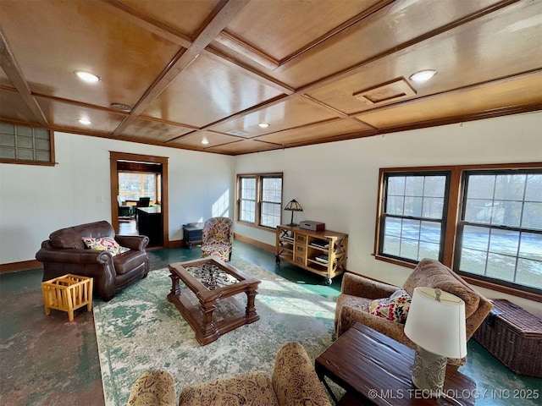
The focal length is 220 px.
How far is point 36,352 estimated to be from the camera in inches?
80.1

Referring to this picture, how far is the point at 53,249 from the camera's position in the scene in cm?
291

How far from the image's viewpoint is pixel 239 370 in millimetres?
1894

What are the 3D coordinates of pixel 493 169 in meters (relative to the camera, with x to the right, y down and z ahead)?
(2.55, -0.38, 2.57)

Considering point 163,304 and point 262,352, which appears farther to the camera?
point 163,304

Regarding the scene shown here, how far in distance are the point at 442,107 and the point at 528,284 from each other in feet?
7.00

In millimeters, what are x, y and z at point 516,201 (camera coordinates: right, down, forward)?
(2733, -14, 2496)

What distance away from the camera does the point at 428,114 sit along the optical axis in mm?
2730

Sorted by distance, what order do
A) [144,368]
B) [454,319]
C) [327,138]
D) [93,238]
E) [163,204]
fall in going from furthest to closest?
[163,204] → [327,138] → [93,238] → [144,368] → [454,319]

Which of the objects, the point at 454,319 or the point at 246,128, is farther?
the point at 246,128

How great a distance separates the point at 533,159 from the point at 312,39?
2.70m

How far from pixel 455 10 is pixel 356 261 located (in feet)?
11.2

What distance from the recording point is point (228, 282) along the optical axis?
3.02 m

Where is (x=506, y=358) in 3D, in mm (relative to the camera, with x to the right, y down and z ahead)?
(2130, 1408, 2029)

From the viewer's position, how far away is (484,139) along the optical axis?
2604 mm

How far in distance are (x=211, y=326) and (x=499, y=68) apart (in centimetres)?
328

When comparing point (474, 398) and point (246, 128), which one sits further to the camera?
point (246, 128)

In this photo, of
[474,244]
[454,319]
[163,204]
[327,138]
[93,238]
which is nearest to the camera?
[454,319]

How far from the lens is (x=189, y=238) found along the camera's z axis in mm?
5348

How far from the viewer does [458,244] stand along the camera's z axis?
2855 millimetres

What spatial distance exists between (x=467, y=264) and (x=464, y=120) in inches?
70.2

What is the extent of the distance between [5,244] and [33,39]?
404 centimetres

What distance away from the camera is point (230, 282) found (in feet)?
10.0
